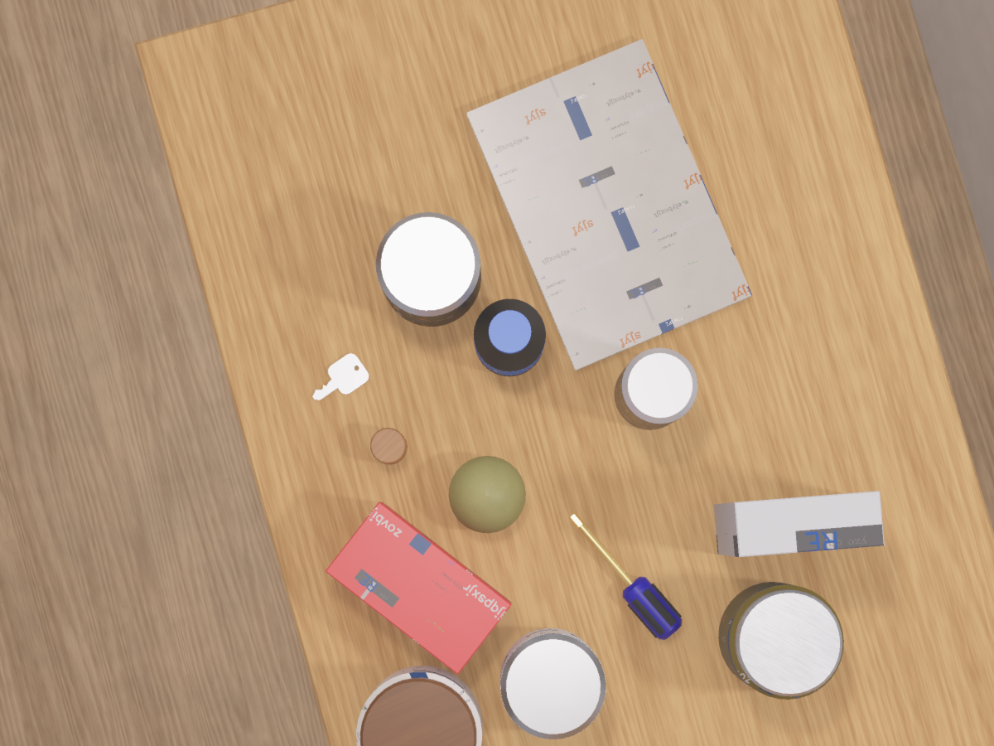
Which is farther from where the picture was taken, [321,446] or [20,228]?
[20,228]

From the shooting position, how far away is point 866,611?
2.040m

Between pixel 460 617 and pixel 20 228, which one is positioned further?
pixel 20 228

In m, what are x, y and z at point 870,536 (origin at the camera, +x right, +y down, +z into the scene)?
(0.252, 0.111, 1.862)

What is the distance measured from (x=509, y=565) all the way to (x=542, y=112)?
0.337 metres

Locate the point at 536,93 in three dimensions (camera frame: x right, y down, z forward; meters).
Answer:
(0.029, -0.208, 2.048)

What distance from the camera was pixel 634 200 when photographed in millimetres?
2044

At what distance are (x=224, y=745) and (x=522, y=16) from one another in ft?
3.114

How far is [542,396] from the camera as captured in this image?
2.049 meters

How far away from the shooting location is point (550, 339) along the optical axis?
205.1cm

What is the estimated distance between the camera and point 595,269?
2041 mm

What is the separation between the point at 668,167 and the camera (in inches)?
80.51

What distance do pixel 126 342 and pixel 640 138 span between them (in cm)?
84.6

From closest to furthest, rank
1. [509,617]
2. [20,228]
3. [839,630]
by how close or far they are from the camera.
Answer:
[839,630] < [509,617] < [20,228]

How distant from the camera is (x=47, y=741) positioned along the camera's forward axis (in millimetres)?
2710

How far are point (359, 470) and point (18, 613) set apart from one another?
2.573 ft

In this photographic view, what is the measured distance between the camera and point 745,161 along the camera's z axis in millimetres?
2058
